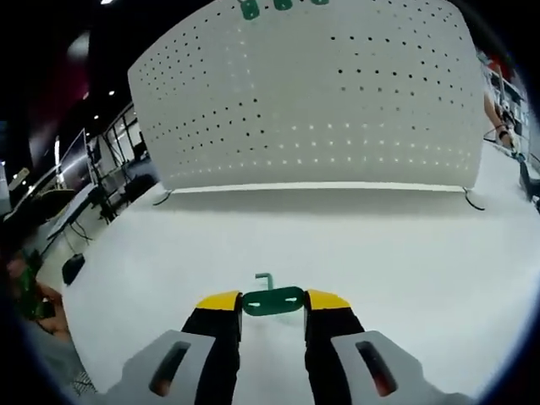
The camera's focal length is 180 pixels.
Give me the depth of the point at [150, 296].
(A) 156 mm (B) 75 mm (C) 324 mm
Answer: (A)
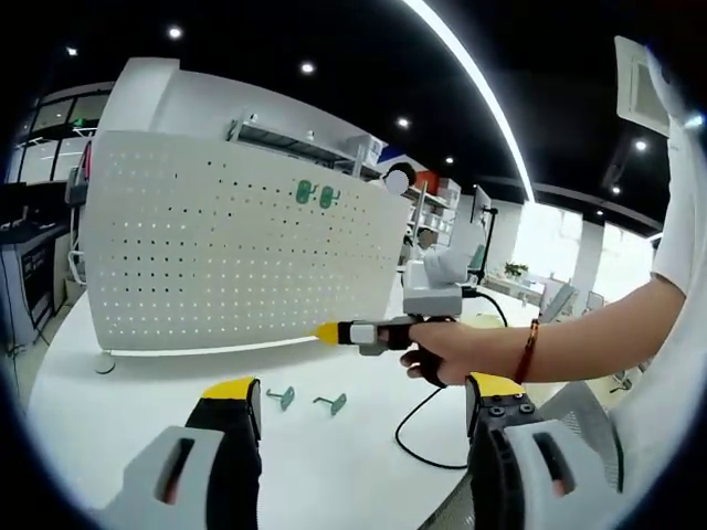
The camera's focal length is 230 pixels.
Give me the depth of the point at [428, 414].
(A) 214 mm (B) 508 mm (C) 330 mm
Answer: (C)
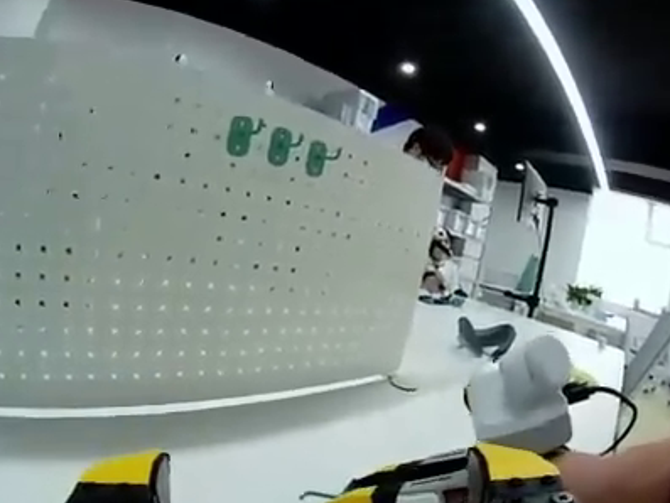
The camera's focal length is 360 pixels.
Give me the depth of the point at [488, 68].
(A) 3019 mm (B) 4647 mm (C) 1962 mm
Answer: (A)
